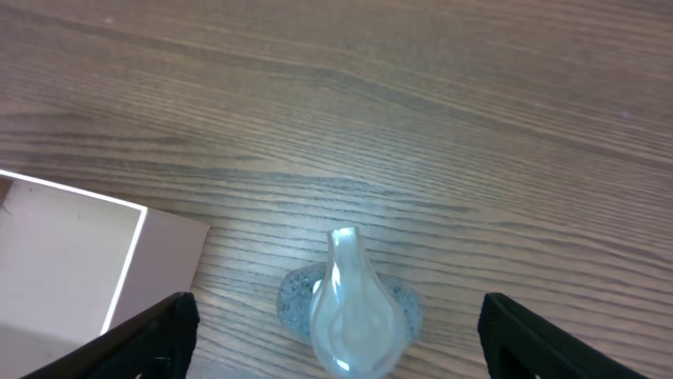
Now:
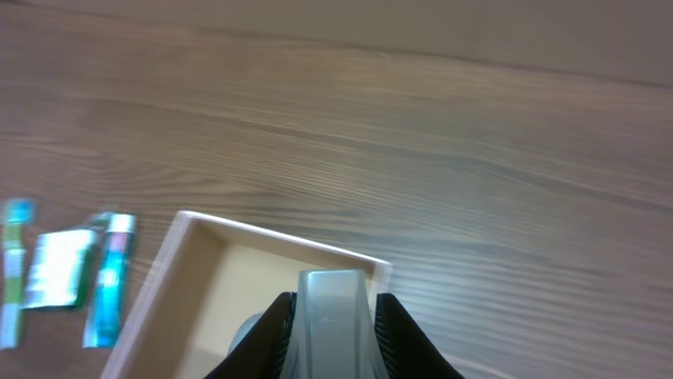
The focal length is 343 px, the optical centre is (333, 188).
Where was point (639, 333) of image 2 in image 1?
[482, 271]
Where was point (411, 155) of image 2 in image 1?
[258, 66]
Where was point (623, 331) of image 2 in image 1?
[466, 270]
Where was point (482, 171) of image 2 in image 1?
[341, 87]
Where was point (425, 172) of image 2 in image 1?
[273, 88]
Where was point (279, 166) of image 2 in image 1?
[86, 79]
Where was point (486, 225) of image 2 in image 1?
[337, 155]
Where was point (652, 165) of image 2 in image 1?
[531, 84]
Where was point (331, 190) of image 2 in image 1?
[153, 110]
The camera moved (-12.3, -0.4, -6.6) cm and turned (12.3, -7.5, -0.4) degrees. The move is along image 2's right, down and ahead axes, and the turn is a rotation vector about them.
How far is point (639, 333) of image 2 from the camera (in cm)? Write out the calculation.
In image 1: (482, 271)
Lens distortion: small
With the camera's turn undone = (482, 271) rotated by (-12.3, 7.5, 0.4) degrees = (554, 366)
Shift in x = 554 - 639 = -85 px
Pixels from centre = 554 - 333 = 221 px
Depth = (focal length × move right - pixels from centre × move ahead) / shift = (343 × (-12.3) - 221 × (-6.6)) / (-85) = (-4218.9 - (-1458.6)) / (-85) = -2760.3 / (-85) = 32.5 cm
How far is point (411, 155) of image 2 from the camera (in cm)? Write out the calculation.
In image 1: (258, 66)
Lens distortion: small
With the camera's turn undone = (258, 66) rotated by (-12.3, 7.5, 0.4) degrees = (307, 145)
Shift in x = 307 - 411 = -104 px
Pixels from centre = 307 - 333 = -26 px
Depth = (focal length × move right - pixels from centre × move ahead) / shift = (343 × (-12.3) - (-26) × (-6.6)) / (-104) = (-4218.9 - 171.6) / (-104) = -4390.5 / (-104) = 42.2 cm
